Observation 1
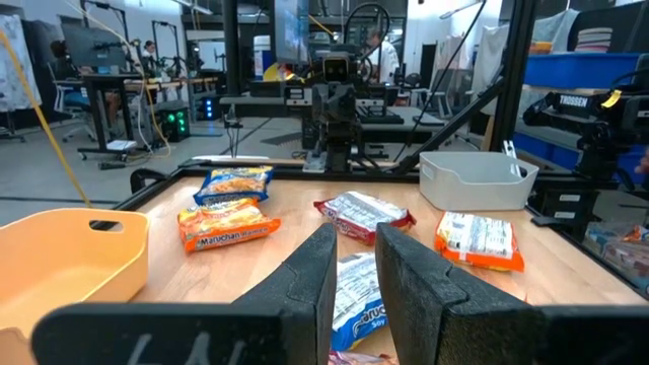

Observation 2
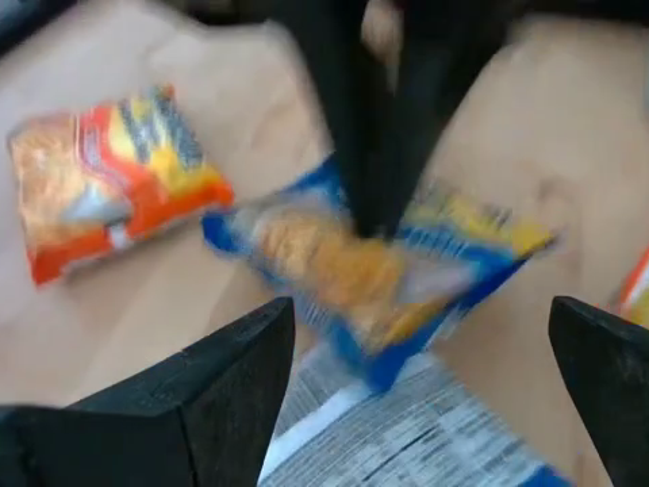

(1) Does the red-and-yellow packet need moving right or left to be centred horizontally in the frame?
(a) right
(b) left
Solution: a
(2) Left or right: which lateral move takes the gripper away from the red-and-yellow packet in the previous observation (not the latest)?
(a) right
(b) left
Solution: a
